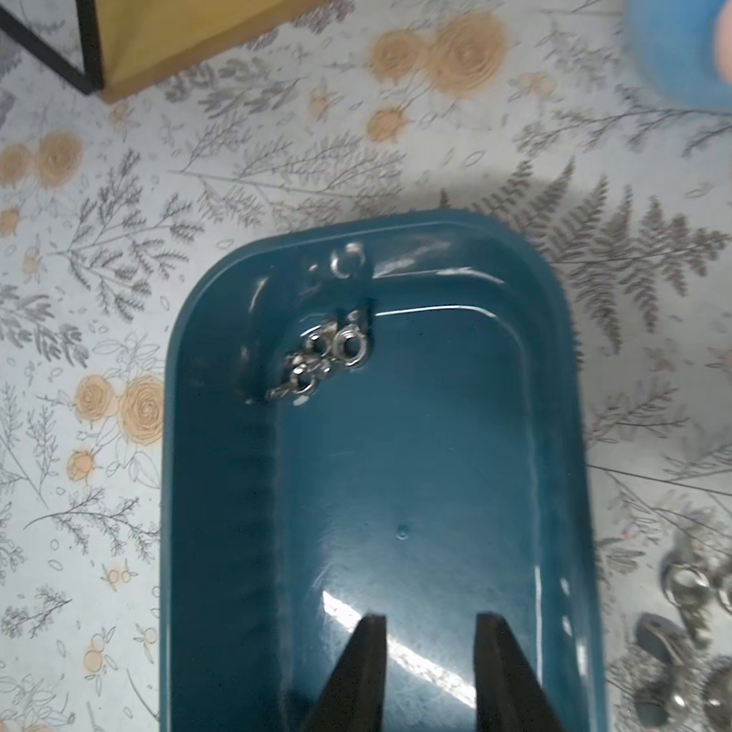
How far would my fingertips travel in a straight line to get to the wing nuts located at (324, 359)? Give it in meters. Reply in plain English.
The distance separating the wing nuts located at (324, 359) from the fingertips is 0.162 m.
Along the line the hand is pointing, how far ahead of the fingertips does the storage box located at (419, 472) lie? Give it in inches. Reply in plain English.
Along where the gripper points, the separation between its tips and the storage box located at (419, 472) is 4.6 in.
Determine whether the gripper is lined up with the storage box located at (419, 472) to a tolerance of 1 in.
no
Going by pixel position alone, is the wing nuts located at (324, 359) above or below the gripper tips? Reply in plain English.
In the photo, the wing nuts located at (324, 359) is above the gripper tips.
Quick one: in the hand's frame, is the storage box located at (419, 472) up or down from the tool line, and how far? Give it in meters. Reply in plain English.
In the gripper's frame, the vertical correction needed to align with the storage box located at (419, 472) is 0.045 m down.
